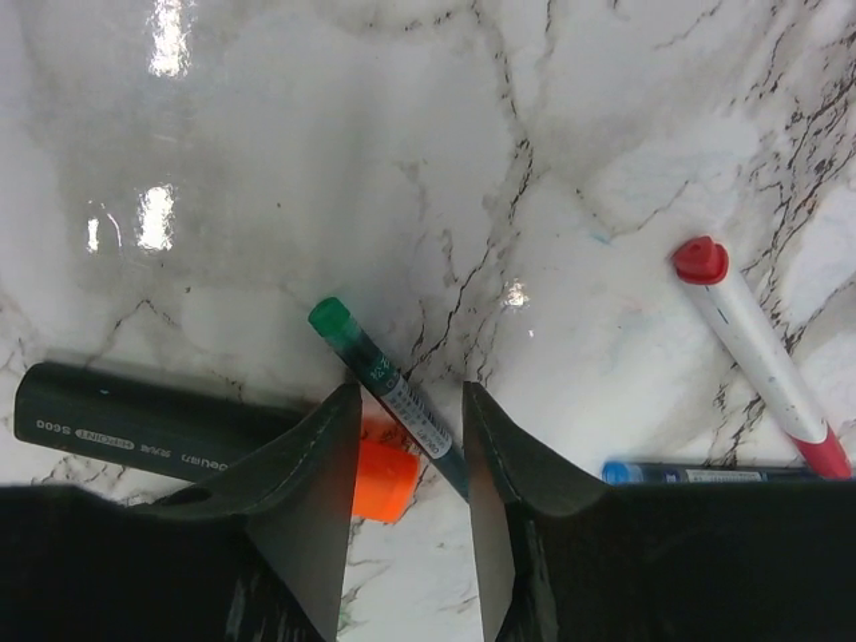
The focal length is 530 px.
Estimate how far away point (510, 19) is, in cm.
10.4
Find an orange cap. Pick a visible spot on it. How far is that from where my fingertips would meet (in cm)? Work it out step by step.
Where the fingertips would meet: at (410, 393), depth ≈ 14.9 cm
Orange cap: at (388, 471), depth ≈ 15.2 cm
Ahead = object depth - fingertip depth = 15.2 - 14.9 = 0.3 cm
Right of the fingertips ≈ -0.6 cm
Down from the fingertips ≈ 2.3 cm
Distance = √(ahead² + right² + down²) = √(0.3² + (-0.6)² + 2.3²) = 2.4 cm
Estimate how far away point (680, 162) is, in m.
0.125
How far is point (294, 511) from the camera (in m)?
0.074
